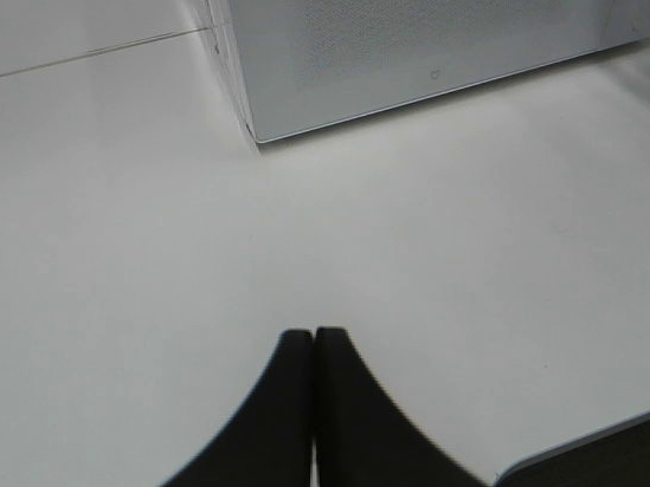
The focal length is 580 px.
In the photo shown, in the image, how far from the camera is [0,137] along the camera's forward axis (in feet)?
1.850

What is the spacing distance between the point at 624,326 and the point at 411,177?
19.2 centimetres

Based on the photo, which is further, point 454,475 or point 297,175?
point 297,175

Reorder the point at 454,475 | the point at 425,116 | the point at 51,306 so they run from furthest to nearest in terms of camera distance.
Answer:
the point at 425,116 > the point at 51,306 > the point at 454,475

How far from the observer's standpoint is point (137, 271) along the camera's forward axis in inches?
17.67

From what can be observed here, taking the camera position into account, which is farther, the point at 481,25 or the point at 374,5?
the point at 481,25

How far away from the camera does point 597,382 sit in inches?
14.59

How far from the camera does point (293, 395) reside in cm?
9.0

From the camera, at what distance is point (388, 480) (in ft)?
0.225

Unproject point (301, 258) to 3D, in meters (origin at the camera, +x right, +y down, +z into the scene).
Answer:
(-0.018, 0.011, 0.445)

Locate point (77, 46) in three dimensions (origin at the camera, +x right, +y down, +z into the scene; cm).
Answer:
(-28.1, -22.4, 65.4)

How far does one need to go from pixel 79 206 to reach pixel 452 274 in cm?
31.6

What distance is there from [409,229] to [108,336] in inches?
9.23

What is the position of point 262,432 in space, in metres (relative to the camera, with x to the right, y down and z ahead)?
(-0.008, 0.025, 0.080)

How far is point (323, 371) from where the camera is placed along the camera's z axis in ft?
0.323

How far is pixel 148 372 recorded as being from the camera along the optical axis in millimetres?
392

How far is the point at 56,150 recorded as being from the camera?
547mm

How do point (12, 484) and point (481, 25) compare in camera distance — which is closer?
point (12, 484)

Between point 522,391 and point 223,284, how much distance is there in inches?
8.54

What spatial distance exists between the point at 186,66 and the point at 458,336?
16.26 inches

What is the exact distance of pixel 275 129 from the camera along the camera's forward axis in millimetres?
495

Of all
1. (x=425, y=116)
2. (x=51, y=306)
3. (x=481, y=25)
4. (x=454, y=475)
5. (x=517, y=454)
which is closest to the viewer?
(x=454, y=475)

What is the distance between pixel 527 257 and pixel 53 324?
34.6 cm
